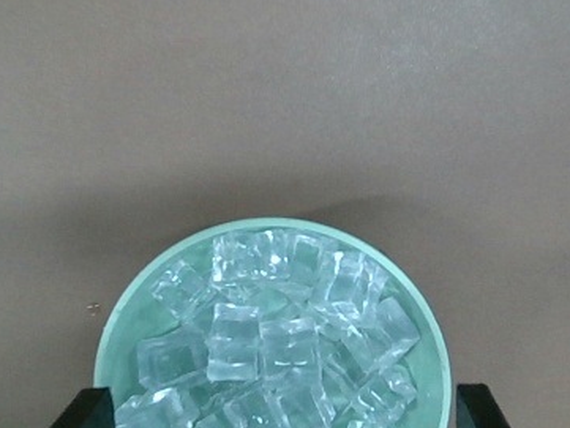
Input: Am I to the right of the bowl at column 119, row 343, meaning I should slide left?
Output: yes
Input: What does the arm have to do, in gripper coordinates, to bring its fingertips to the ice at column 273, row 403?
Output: 0.010 m left, 0.043 m down and 0.083 m forward
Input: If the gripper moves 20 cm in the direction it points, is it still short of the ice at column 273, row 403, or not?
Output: no
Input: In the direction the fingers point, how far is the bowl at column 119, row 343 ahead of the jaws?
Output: 0.071 m
